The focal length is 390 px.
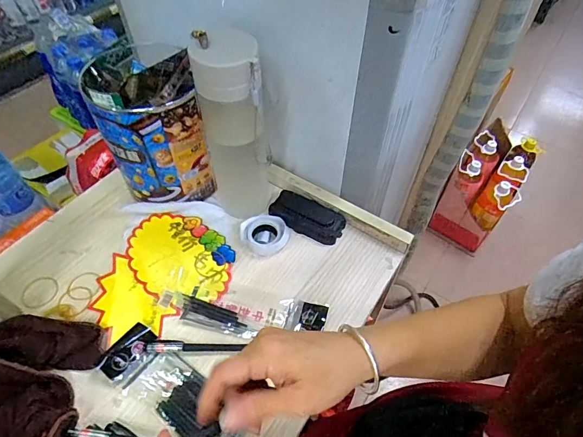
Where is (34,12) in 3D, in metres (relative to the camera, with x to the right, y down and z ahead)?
(-1.039, -0.834, 1.644)

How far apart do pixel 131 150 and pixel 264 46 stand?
0.684ft

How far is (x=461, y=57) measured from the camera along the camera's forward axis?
2.052 ft

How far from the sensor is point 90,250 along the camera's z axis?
0.54m

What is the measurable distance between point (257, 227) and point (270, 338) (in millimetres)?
261

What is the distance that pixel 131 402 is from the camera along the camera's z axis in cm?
42.9

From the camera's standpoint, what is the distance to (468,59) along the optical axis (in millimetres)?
645

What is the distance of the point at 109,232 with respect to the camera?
55.0 centimetres

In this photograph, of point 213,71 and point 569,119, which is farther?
point 569,119

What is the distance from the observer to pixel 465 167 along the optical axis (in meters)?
1.15

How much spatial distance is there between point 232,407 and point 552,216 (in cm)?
183.4

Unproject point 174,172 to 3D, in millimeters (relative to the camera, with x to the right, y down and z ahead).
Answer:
(-153, -60, 523)

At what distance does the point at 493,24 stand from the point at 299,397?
62.1 centimetres

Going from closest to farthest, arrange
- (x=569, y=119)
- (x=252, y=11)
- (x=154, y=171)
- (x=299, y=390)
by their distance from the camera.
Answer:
(x=299, y=390), (x=252, y=11), (x=154, y=171), (x=569, y=119)

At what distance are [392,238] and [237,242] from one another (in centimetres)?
21.3

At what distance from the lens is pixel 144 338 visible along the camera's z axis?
459mm

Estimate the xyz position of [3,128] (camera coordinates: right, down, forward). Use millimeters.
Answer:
(-1208, -379, 1712)

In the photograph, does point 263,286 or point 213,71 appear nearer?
point 213,71

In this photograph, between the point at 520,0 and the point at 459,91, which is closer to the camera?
the point at 520,0

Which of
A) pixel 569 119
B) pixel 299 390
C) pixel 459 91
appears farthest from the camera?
pixel 569 119

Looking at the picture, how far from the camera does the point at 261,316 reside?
0.49 meters

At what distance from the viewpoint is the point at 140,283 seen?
1.670 ft

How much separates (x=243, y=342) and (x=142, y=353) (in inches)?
4.42
